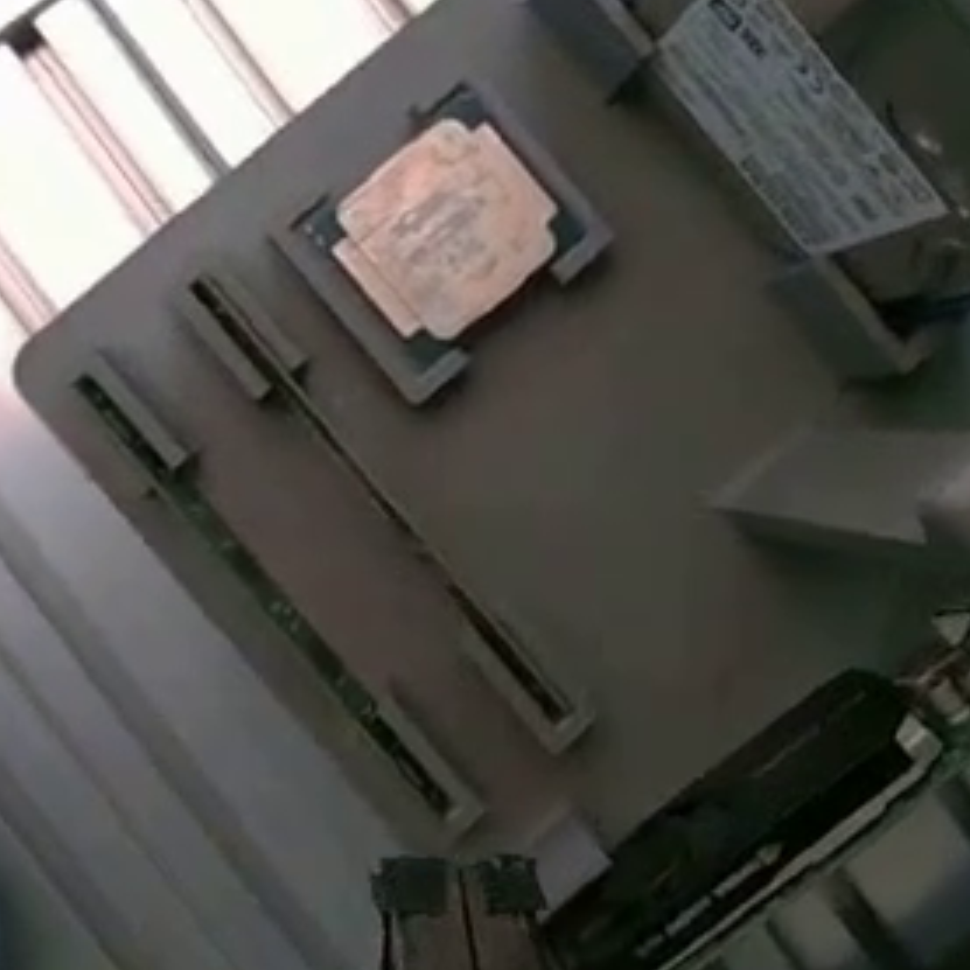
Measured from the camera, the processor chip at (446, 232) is 33.3 cm away.
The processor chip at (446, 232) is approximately 4.9 cm in width.
